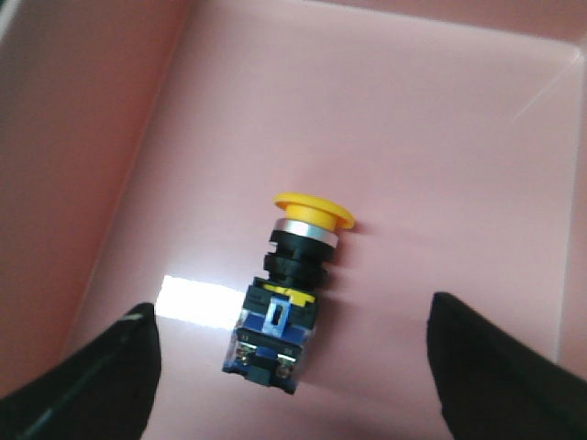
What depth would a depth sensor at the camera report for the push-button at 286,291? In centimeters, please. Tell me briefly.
The depth at the push-button at 286,291 is 18.6 centimeters.
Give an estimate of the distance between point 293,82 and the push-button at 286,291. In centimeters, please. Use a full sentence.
Taking depth into account, point 293,82 and the push-button at 286,291 are 12.2 centimeters apart.
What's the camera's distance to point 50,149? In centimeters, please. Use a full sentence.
The estimated depth of point 50,149 from the camera is 18.2 centimeters.
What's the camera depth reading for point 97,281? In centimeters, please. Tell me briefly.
Point 97,281 has a depth from the camera of 22.6 centimeters.
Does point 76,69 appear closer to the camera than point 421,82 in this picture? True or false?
True
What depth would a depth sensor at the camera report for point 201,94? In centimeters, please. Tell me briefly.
From the lens, point 201,94 is about 25.1 centimeters away.
